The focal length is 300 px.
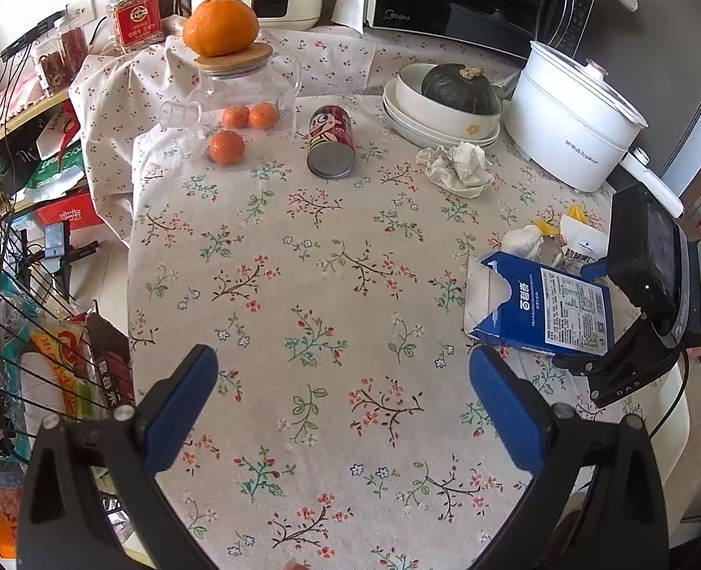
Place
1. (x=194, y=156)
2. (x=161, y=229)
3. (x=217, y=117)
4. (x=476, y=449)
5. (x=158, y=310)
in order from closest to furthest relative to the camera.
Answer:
(x=476, y=449)
(x=158, y=310)
(x=161, y=229)
(x=194, y=156)
(x=217, y=117)

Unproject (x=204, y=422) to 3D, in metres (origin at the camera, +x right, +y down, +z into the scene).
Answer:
(-0.104, 0.101, 0.183)

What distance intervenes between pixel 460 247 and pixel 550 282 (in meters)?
0.100

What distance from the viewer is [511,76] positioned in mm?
440

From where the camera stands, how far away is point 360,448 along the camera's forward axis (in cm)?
19.0

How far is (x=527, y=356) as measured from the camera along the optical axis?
23.7cm

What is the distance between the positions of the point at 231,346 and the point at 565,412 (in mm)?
213

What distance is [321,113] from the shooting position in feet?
0.993

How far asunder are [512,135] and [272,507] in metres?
0.553

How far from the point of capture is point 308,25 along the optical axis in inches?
14.51

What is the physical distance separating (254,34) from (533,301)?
378 millimetres

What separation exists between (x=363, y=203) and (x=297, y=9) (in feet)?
1.223

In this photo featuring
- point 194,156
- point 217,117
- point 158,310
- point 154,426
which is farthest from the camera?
point 217,117

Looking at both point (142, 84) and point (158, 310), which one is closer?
point (158, 310)

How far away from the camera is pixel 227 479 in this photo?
165mm

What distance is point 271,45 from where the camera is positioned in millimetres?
338

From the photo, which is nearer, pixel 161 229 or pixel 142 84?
pixel 161 229

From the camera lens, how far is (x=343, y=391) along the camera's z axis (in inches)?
8.25

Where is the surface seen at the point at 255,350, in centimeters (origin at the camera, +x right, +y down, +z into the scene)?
(-7.1, 5.0, 21.6)

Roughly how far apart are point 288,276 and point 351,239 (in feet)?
0.227

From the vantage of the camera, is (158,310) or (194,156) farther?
(194,156)

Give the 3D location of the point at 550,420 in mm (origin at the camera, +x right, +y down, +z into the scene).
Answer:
(57, 40, 66)

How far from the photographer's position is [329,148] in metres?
0.279
